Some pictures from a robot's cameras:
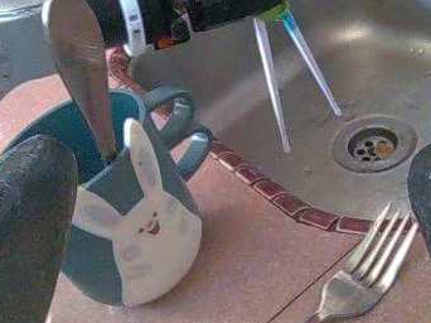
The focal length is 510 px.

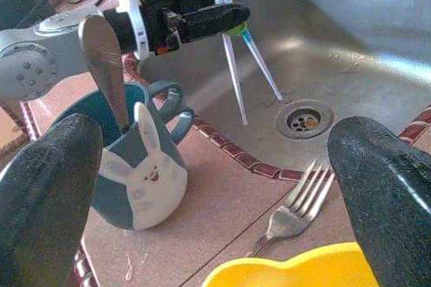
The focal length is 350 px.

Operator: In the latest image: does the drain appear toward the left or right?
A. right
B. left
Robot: A
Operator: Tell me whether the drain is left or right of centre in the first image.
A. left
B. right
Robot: B
